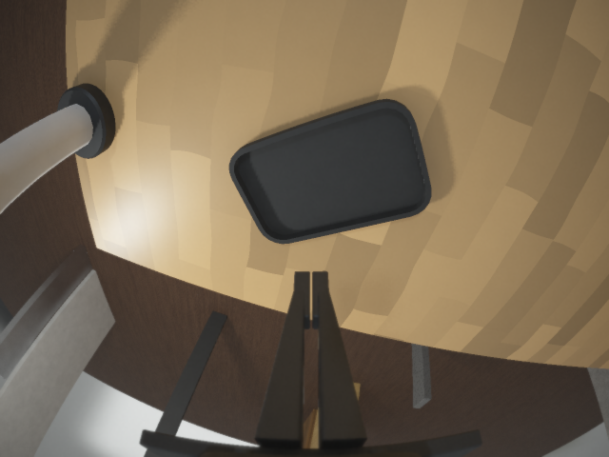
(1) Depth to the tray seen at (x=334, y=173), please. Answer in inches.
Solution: Roughly 11.2 inches
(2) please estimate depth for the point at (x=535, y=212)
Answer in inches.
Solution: Roughly 10.3 inches
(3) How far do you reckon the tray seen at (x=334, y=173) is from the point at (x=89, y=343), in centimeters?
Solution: Roughly 251.5 centimeters
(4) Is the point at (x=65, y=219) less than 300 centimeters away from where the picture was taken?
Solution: Yes
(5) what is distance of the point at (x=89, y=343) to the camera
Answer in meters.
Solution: Roughly 1.909 meters
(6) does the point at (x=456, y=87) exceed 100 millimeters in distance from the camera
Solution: Yes
